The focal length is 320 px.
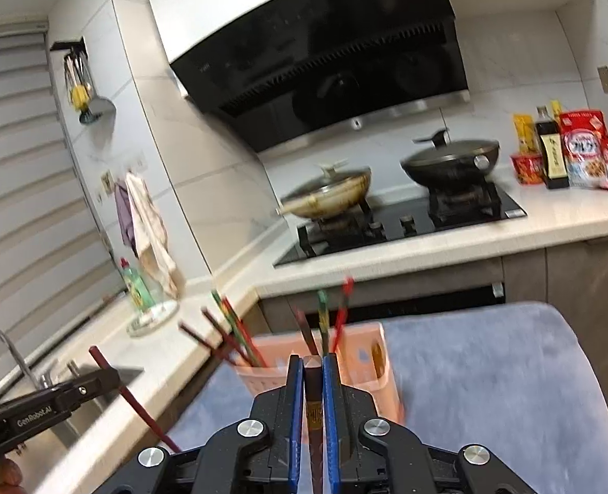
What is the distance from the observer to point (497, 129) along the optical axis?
1020 mm

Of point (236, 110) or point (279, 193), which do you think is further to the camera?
point (279, 193)

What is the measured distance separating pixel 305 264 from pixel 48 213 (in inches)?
38.20

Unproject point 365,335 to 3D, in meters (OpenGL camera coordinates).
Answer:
(0.073, -0.104, -0.368)

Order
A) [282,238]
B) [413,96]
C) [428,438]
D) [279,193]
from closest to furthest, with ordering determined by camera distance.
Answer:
[428,438] → [413,96] → [282,238] → [279,193]

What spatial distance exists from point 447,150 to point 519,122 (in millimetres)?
471

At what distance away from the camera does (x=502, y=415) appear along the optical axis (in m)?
0.307

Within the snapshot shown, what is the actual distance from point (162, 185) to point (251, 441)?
0.983 metres

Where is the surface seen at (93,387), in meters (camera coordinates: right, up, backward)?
(-0.132, -0.082, -0.154)

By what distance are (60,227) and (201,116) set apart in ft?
2.207

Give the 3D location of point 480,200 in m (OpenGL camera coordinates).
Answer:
(0.528, 0.155, -0.858)

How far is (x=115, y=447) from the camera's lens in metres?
0.421

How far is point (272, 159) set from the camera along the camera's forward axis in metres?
1.396

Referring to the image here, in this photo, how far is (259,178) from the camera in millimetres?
1377

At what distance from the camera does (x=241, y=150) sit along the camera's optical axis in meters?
1.290

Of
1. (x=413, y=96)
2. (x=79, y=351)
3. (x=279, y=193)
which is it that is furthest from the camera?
(x=279, y=193)

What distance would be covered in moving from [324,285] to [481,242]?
41.4cm

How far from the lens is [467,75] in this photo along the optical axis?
988 millimetres

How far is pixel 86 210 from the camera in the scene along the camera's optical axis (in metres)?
1.066

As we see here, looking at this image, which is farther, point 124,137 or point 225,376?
point 124,137

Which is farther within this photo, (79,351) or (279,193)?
(279,193)

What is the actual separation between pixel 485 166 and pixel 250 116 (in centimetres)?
85.9

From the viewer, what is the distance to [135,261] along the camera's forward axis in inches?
43.01
